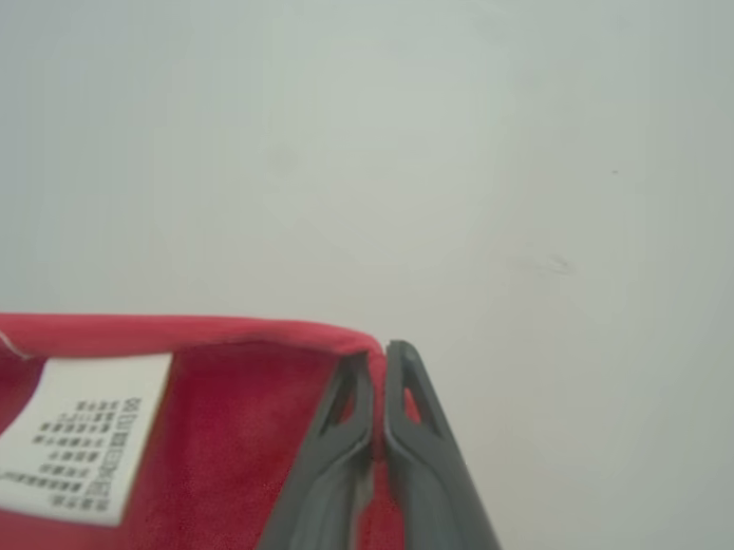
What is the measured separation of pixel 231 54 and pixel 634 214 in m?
0.454

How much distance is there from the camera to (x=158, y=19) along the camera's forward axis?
58.1cm

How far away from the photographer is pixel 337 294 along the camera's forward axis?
537 mm

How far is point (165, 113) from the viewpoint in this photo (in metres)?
0.569

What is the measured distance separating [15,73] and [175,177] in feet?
0.677

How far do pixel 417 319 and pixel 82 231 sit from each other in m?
0.356

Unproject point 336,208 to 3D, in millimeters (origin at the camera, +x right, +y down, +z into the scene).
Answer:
(-33, -68, 550)

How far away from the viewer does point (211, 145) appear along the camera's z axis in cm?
56.3

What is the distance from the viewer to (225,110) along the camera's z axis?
56.7 centimetres

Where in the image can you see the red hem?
[38,453]

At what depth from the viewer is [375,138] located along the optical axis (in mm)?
558

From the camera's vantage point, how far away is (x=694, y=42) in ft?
1.785

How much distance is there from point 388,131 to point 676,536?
52.3 centimetres

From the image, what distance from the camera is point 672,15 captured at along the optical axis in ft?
1.787

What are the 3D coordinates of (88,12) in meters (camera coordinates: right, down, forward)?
(-0.291, -0.273, 0.584)
